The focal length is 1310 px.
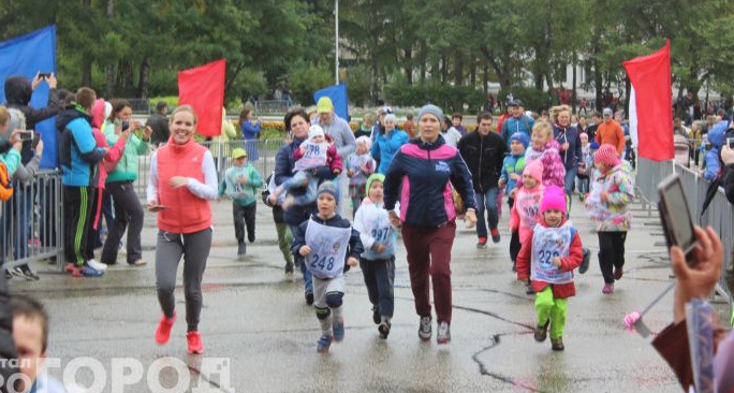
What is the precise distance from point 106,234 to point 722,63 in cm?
4429

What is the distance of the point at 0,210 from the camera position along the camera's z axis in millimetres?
12227

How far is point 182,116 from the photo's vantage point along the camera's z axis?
925cm

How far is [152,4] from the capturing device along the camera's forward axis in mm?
51996

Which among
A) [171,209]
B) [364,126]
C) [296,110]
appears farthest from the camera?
[364,126]

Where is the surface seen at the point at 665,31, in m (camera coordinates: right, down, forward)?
(13.19, -7.27, 57.88)

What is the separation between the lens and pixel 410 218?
9.75 metres

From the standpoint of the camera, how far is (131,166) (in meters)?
14.3

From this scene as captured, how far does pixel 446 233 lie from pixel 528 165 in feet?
11.3

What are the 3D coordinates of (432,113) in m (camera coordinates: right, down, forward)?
(0.50, -0.63, 9.89)

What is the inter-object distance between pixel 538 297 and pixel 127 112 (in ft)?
23.8

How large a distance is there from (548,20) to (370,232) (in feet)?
166

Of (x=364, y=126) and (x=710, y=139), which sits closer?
(x=710, y=139)

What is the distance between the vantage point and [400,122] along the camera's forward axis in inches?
850

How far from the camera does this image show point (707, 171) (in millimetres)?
14188

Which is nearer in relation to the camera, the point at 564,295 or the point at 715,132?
the point at 564,295

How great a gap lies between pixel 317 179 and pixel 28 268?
3289mm

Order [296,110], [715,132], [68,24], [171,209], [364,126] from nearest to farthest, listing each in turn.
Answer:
[171,209] → [296,110] → [715,132] → [364,126] → [68,24]

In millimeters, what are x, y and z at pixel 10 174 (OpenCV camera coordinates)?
(-3311, -204, 12181)

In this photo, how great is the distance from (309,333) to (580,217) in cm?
1128

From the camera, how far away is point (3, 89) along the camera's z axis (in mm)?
14164

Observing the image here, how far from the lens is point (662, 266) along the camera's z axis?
14356 millimetres

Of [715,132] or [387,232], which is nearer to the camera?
[387,232]
